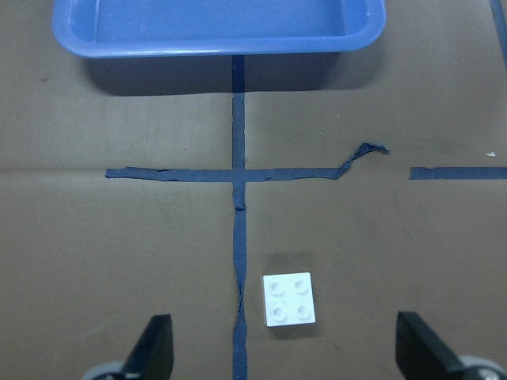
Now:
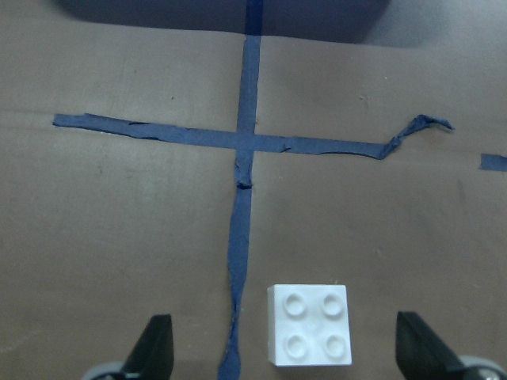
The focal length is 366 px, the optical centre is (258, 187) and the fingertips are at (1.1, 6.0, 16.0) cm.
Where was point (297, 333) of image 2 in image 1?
[279, 306]
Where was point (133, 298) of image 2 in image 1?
[174, 291]
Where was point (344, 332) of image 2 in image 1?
[309, 302]
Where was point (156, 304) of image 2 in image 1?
[189, 294]
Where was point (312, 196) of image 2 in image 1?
[288, 211]
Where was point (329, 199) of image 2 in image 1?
[300, 212]
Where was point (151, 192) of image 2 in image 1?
[178, 219]
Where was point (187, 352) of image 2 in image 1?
[211, 323]
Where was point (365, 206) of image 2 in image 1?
[325, 214]
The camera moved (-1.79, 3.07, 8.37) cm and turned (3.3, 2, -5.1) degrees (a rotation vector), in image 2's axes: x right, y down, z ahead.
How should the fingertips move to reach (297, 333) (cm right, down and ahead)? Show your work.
In image 1: (279, 306)
Lens distortion: small
Without the rotation = (279, 306) rotated by (-3.3, -2, 5.1) degrees = (255, 331)
Disparity in x = 255 - 297 = -42 px
Pixels from centre = 255 - 258 = -3 px
Depth = (focal length * move right - pixels from centre * move ahead) / disparity = (366 * (-1.79) - (-3) * 8.37) / (-42) = (-655.14 - (-25.11)) / (-42) = -630.03 / (-42) = 15.0 cm
Right of the camera = (x - centre x) * depth / focal length = (297 - 258) * 15.0 / 366 = 1.6 cm
Down from the camera = (y - centre y) * depth / focal length = (333 - 187) * 15.0 / 366 = 6.0 cm
From the fingertips = (right, down, depth) - fingertips = (1.6, 6.0, 15.0) - (1.1, 6.0, 16.0) = (0.5, 0.0, -1.0) cm
Is that point where the fingertips would close? yes
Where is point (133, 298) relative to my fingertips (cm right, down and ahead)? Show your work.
In image 1: (174, 291)
Lens distortion: small
Without the rotation = (174, 291) rotated by (-3.3, -2, 5.1) degrees = (149, 306)
Disparity in x = 149 - 133 = 16 px
Pixels from centre = 149 - 258 = -109 px
Depth = (focal length * move right - pixels from centre * move ahead) / disparity = (366 * (-1.79) - (-109) * 8.37) / 16 = (-655.14 - (-912.33)) / 16 = 257.19 / 16 = 16.1 cm
Right of the camera = (x - centre x) * depth / focal length = (133 - 258) * 16.1 / 366 = -5.5 cm
Down from the camera = (y - centre y) * depth / focal length = (298 - 187) * 16.1 / 366 = 4.9 cm
From the fingertips = (right, down, depth) - fingertips = (-5.5, 4.9, 16.1) - (1.1, 6.0, 16.0) = (-6.6, -1.1, 0.1) cm
Is that point where the fingertips would close? no
